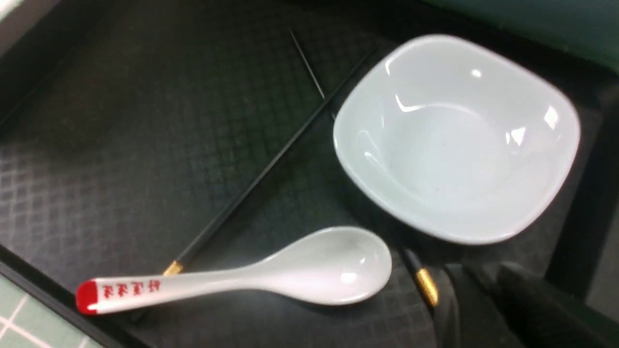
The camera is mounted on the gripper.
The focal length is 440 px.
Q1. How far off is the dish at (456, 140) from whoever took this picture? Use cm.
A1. approx. 28 centimeters

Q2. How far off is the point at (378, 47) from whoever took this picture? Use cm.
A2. approx. 32 centimeters

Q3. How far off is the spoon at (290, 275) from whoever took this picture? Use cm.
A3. approx. 25 centimeters

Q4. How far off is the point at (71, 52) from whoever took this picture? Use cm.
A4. approx. 34 centimeters

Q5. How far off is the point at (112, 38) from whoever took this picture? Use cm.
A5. approx. 35 centimeters

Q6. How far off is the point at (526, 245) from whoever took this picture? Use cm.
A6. approx. 25 centimeters

